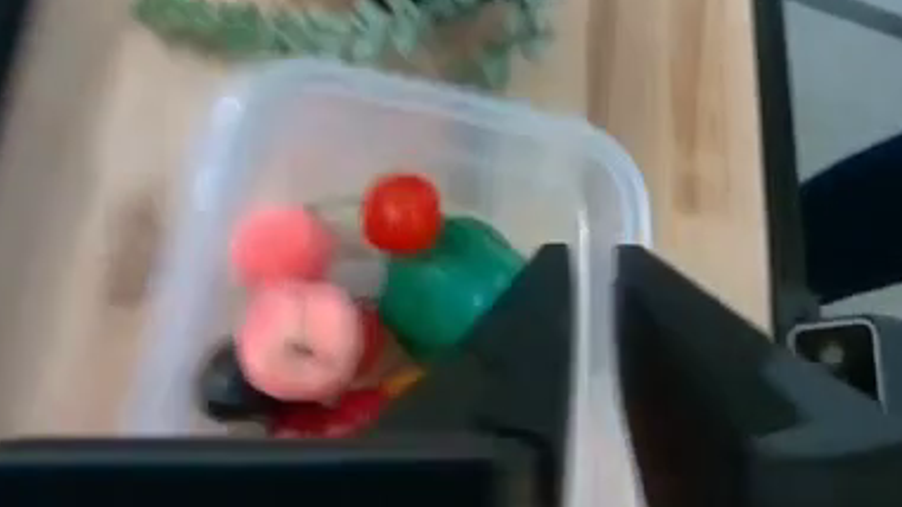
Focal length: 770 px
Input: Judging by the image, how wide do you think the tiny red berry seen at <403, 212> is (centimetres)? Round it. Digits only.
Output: 2
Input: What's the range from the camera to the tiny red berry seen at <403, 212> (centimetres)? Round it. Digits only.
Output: 22
